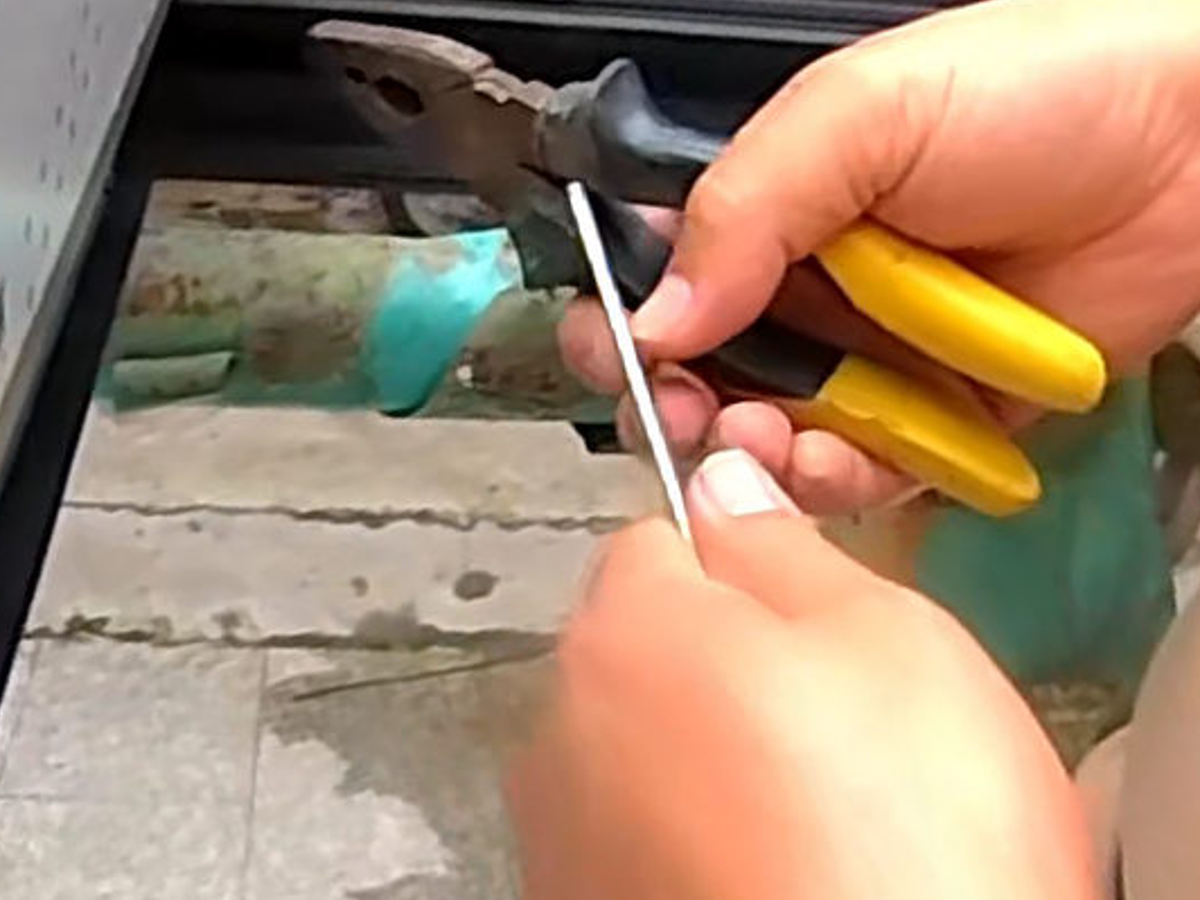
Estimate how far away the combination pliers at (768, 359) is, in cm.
34.8
